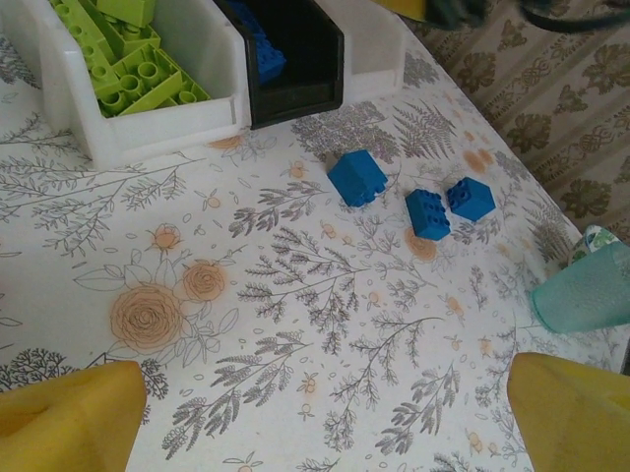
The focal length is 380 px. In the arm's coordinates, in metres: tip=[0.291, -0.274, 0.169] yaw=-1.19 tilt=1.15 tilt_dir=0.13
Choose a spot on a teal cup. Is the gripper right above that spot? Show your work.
Teal cup: pixel (585, 297)
Going straight down, the gripper lands at: (187, 452)
Gap right in the image: about 0.342 m
Gap up in the image: about 0.143 m
Image right, in the arm's axes = (cos(yaw), sin(yaw)) = (cos(-1.19), sin(-1.19)) = (0.372, -0.928)
Image up, in the arm's axes = (-sin(yaw), cos(yaw)) = (0.928, 0.372)
Move = gap right * image right + gap up * image up = 0.342 * (0.372, -0.928) + 0.143 * (0.928, 0.372) = (0.260, -0.264) m
Target = tip + move = (0.291, -0.274) + (0.260, -0.264) = (0.551, -0.538) m
Distance to move = sqrt(0.260^2 + (-0.264)^2) = 0.371 m
Lined up (within 0.02 m)? 0.371 >= 0.02, so no
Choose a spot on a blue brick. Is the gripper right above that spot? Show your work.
Blue brick: pixel (427, 213)
Going straight down, the gripper lands at: (187, 452)
Gap right in the image: about 0.189 m
Gap up in the image: about 0.216 m
Image right, in the arm's axes = (cos(yaw), sin(yaw)) = (cos(-1.19), sin(-1.19)) = (0.372, -0.928)
Image up, in the arm's axes = (-sin(yaw), cos(yaw)) = (0.928, 0.372)
Move = gap right * image right + gap up * image up = 0.189 * (0.372, -0.928) + 0.216 * (0.928, 0.372) = (0.271, -0.095) m
Target = tip + move = (0.291, -0.274) + (0.271, -0.095) = (0.562, -0.369) m
Distance to move = sqrt(0.271^2 + (-0.095)^2) = 0.287 m
Lined up (within 0.02 m)? 0.287 >= 0.02, so no
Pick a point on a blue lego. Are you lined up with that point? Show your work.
Blue lego: pixel (357, 177)
Going straight down, the gripper lands at: (187, 452)
Gap right in the image: about 0.099 m
Gap up in the image: about 0.216 m
Image right, in the arm's axes = (cos(yaw), sin(yaw)) = (cos(-1.19), sin(-1.19)) = (0.372, -0.928)
Image up, in the arm's axes = (-sin(yaw), cos(yaw)) = (0.928, 0.372)
Move = gap right * image right + gap up * image up = 0.099 * (0.372, -0.928) + 0.216 * (0.928, 0.372) = (0.237, -0.012) m
Target = tip + move = (0.291, -0.274) + (0.237, -0.012) = (0.528, -0.286) m
Distance to move = sqrt(0.237^2 + (-0.012)^2) = 0.237 m
Lined up (within 0.02 m)? 0.237 >= 0.02, so no
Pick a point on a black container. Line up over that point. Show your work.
Black container: pixel (298, 29)
Going straight down, the gripper lands at: (187, 452)
Gap right in the image: about 0.023 m
Gap up in the image: about 0.358 m
Image right, in the arm's axes = (cos(yaw), sin(yaw)) = (cos(-1.19), sin(-1.19)) = (0.372, -0.928)
Image up, in the arm's axes = (-sin(yaw), cos(yaw)) = (0.928, 0.372)
Move = gap right * image right + gap up * image up = 0.023 * (0.372, -0.928) + 0.358 * (0.928, 0.372) = (0.341, 0.112) m
Target = tip + move = (0.291, -0.274) + (0.341, 0.112) = (0.632, -0.162) m
Distance to move = sqrt(0.341^2 + 0.112^2) = 0.359 m
Lined up before the move (within 0.02 m)? 0.359 >= 0.02, so no
